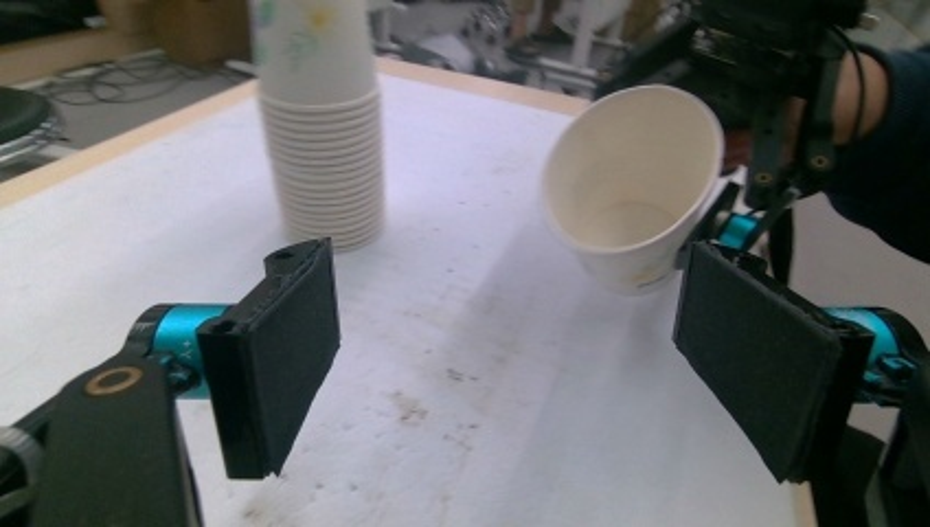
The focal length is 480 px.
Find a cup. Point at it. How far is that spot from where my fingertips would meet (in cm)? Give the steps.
Where the fingertips would meet: pixel (505, 294), depth ≈ 11.4 cm
Cup: pixel (630, 170), depth ≈ 24.2 cm
Forward = object depth - fingertip depth = 24.2 - 11.4 = 12.8 cm
Right of the fingertips ≈ 7.4 cm
Down from the fingertips ≈ -5.5 cm
Straight-line distance = sqrt(forward^2 + right^2 + down^2) = sqrt(12.8^2 + 7.4^2 + (-5.5)^2) = 15.8 cm
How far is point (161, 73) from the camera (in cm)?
217.5
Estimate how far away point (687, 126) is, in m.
0.21
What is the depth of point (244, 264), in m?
0.30
